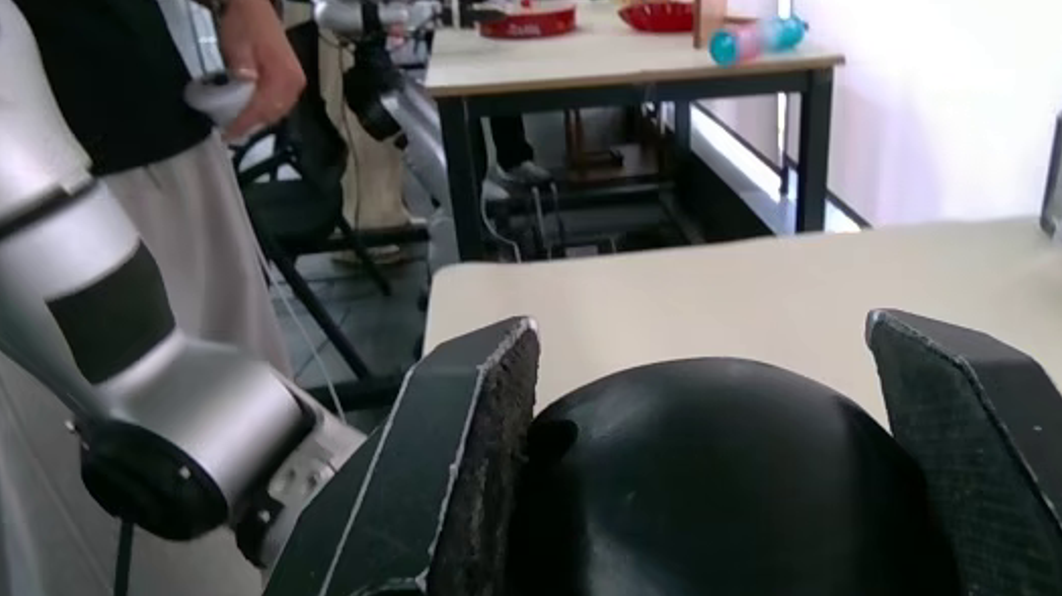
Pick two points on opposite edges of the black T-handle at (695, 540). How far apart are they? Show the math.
True size ≈ 4.3 cm
Opposite edges: (516, 522), (952, 566)
Apparent size = √((952 - 516)² + (566 - 522)²) = 438 px
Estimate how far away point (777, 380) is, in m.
0.088
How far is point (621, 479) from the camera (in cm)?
7.6
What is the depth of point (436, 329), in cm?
77.6
